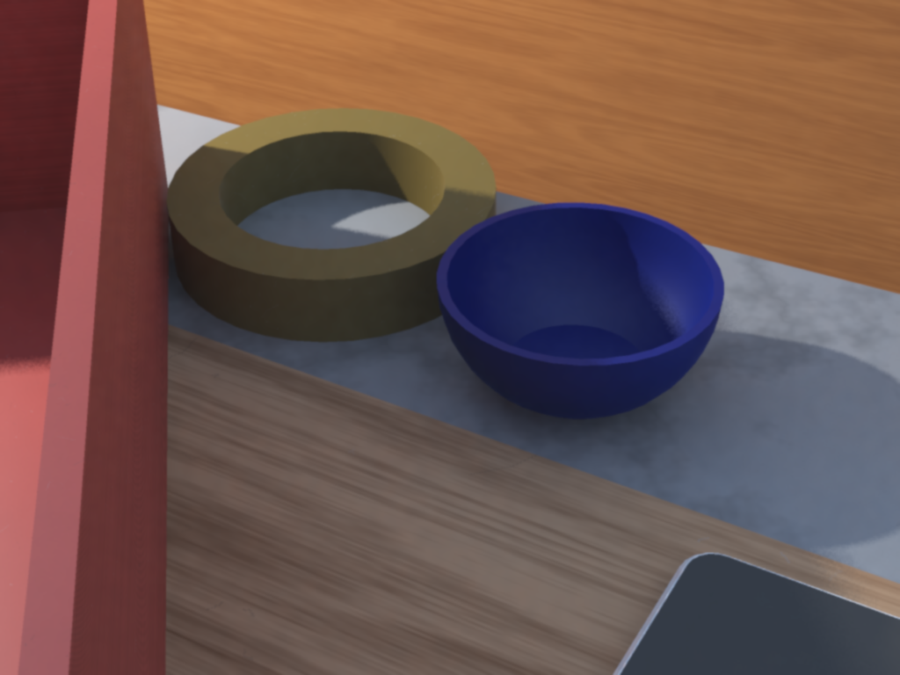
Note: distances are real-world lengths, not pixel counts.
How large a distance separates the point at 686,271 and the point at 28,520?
0.206 m

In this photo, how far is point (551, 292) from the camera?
500 mm

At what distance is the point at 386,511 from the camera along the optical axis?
435mm

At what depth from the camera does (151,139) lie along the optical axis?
506 millimetres

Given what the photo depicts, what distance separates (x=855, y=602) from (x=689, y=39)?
395 mm

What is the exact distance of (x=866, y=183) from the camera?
0.732 m

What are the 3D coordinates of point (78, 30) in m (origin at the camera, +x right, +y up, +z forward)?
(-0.123, 0.102, 0.520)

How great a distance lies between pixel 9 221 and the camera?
55.1cm

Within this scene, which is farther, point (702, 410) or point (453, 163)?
point (453, 163)

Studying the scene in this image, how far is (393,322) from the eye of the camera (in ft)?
1.639

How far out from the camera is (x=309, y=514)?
0.434 meters

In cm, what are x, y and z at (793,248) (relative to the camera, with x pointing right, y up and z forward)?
(16.8, 4.4, 76.9)

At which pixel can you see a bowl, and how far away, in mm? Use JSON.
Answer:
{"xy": [579, 306], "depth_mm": 500}

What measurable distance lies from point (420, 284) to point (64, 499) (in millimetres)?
244

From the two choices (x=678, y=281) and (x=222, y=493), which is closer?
(x=222, y=493)

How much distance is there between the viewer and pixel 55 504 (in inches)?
10.32

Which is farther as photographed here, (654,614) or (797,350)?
(797,350)

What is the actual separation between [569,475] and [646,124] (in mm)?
358
